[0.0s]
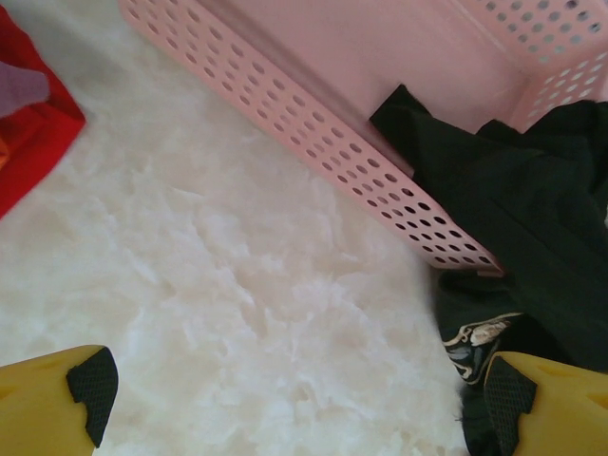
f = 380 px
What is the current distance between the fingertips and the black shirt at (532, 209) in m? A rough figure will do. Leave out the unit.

0.19

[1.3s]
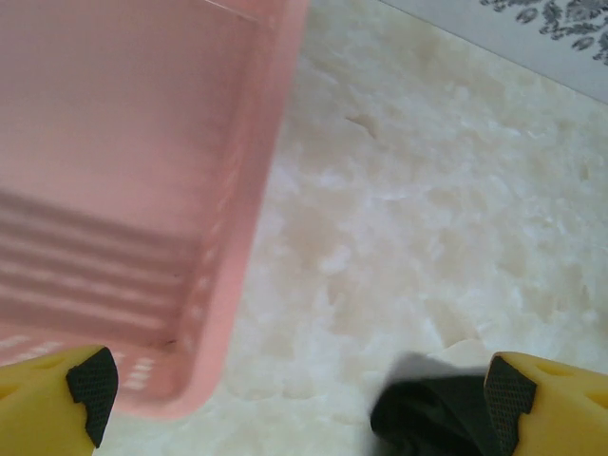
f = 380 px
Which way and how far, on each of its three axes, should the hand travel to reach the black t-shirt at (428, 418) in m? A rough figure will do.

0.08 right, 0.15 down, 0.10 forward

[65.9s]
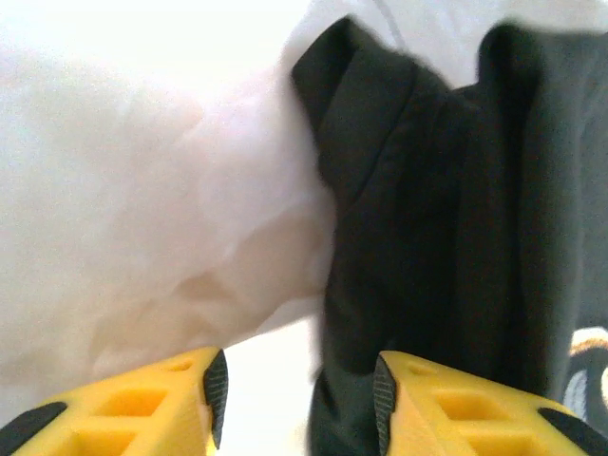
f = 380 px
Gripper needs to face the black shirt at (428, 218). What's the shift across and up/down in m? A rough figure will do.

0.03 right, 0.03 up

